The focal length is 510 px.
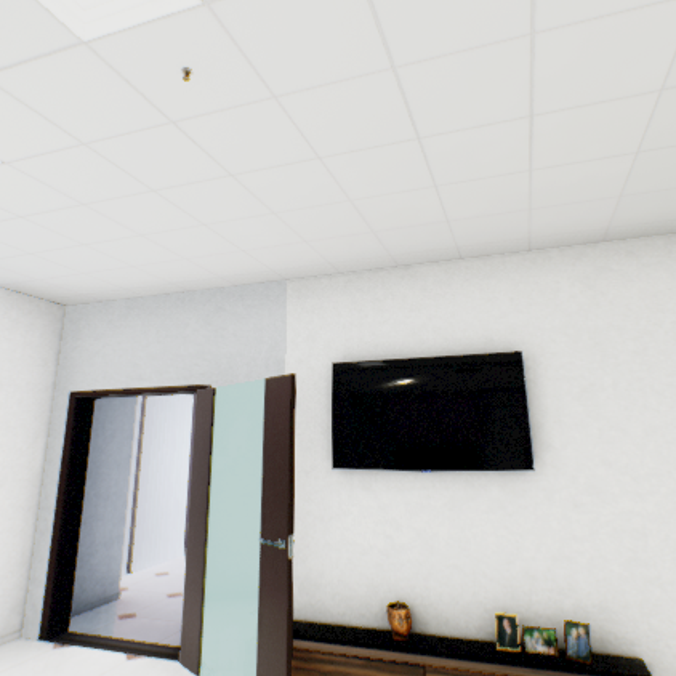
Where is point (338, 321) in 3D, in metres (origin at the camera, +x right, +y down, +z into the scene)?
(0.01, -0.16, 4.24)

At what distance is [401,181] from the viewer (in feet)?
9.05

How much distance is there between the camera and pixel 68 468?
4886mm

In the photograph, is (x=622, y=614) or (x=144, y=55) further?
(x=622, y=614)

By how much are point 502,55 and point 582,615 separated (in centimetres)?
329

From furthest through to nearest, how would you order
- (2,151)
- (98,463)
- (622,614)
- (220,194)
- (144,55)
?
(98,463) > (622,614) > (220,194) > (2,151) > (144,55)

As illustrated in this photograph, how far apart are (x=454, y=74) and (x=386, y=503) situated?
116 inches

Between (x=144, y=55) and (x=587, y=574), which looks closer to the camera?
(x=144, y=55)

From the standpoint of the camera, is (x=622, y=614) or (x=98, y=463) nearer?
(x=622, y=614)

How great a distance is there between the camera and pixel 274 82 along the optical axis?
6.43 ft

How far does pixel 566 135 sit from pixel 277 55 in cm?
139

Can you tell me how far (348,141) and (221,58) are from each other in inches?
28.8

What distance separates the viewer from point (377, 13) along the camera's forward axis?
1632 mm

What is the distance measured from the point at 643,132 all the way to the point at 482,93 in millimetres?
869

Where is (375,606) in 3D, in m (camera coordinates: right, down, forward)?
(0.27, 1.87, 3.77)

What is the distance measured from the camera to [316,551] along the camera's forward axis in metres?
3.97

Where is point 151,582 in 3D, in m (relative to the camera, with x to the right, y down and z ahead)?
(-2.27, 2.93, 6.47)

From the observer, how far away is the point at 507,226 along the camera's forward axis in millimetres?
3372

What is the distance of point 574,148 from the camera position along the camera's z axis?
8.01ft

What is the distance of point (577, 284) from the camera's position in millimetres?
3670

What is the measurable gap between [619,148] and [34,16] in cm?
252

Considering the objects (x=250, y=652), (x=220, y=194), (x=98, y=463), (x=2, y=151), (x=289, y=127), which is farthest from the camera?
(x=98, y=463)

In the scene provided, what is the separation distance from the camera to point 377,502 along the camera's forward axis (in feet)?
12.7
